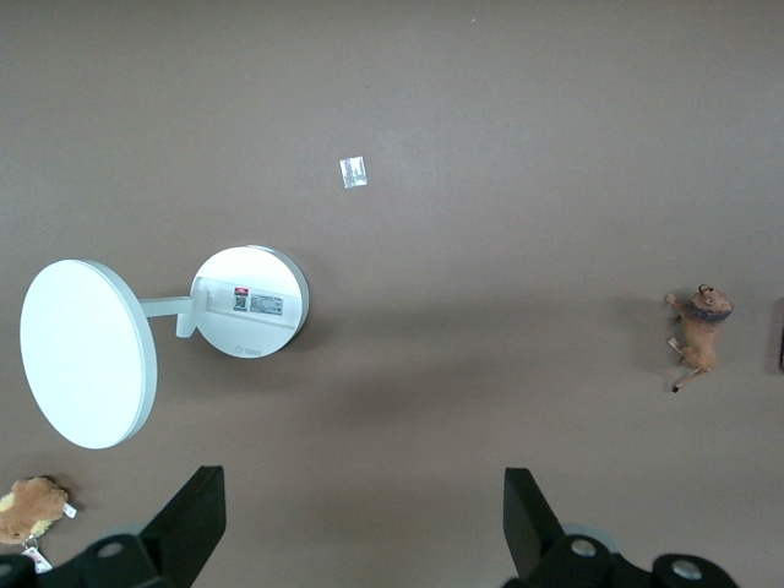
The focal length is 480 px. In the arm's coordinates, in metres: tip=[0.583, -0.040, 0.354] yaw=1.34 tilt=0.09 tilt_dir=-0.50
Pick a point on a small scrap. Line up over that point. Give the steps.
Small scrap: at (355, 173)
Going straight down, the gripper lands at: (394, 297)
Gap right in the picture: about -0.039 m
Gap up in the picture: about 0.134 m
Picture right, in the arm's axes = (cos(yaw), sin(yaw)) = (cos(1.34), sin(1.34)) = (0.229, 0.973)
Picture up, in the arm's axes = (-sin(yaw), cos(yaw)) = (-0.973, 0.229)
Move = gap right * picture right + gap up * picture up = -0.039 * (0.229, 0.973) + 0.134 * (-0.973, 0.229) = (-0.139, -0.007) m
Target = tip + move = (0.583, -0.040) + (-0.139, -0.007) = (0.444, -0.047) m
Distance to move = sqrt((-0.139)^2 + (-0.007)^2) = 0.139 m
Already lined up (within 0.02 m)? 0.139 >= 0.02, so no
